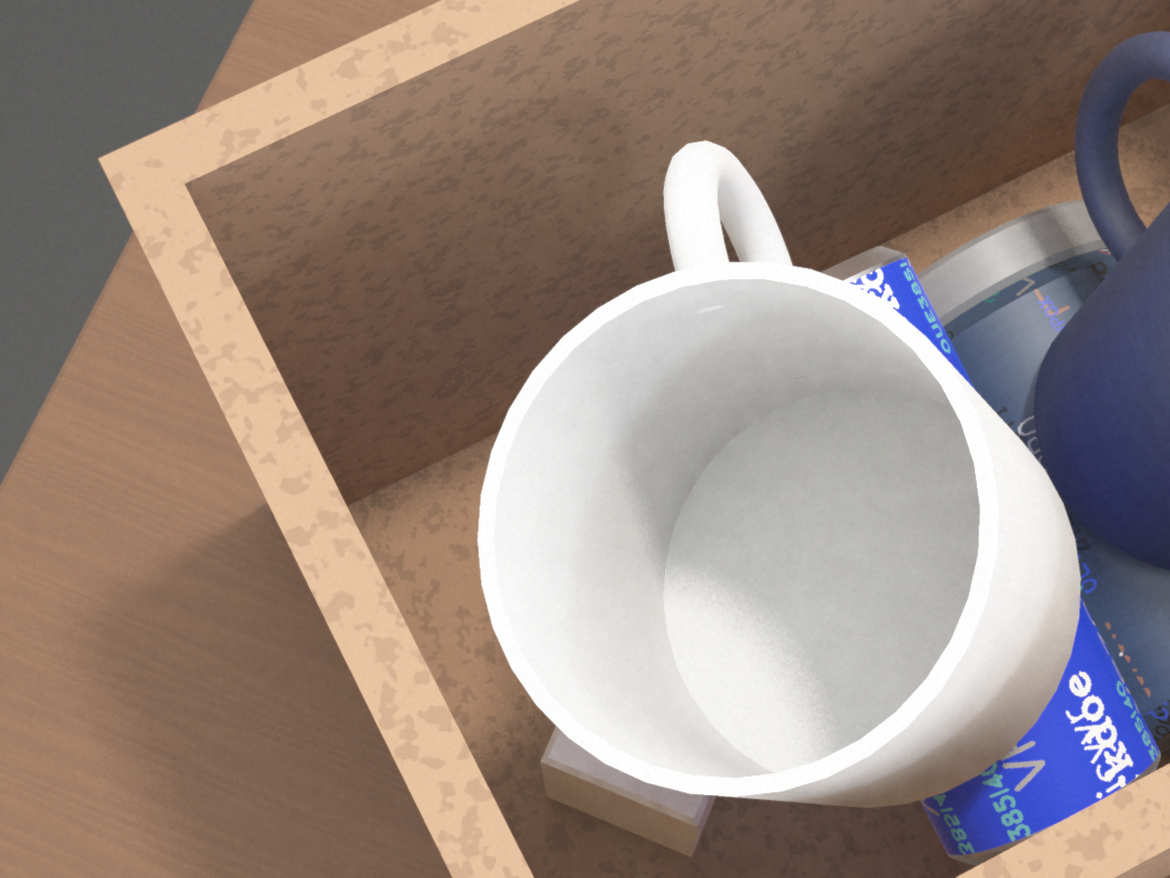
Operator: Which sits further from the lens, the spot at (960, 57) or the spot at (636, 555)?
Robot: spot at (960, 57)
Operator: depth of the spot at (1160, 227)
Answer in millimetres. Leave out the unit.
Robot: 484
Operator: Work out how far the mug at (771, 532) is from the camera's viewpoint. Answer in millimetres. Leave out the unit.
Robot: 503
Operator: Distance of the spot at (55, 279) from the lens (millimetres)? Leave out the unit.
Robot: 1462
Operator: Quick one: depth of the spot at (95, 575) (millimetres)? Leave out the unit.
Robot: 640
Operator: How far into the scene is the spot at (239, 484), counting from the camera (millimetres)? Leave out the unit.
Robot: 647
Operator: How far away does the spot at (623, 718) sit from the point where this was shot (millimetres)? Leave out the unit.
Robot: 436
